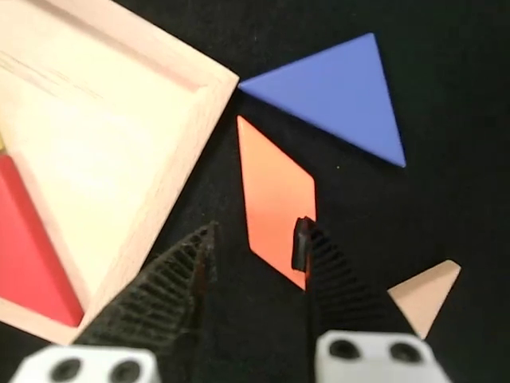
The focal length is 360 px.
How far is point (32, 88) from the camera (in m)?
0.125
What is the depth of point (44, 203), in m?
0.134
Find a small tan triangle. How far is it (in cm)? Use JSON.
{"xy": [426, 294], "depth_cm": 14.5}
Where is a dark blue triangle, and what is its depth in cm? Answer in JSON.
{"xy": [335, 91], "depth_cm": 12.5}
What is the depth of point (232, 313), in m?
0.152
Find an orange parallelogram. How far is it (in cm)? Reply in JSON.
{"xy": [276, 195], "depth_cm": 13.6}
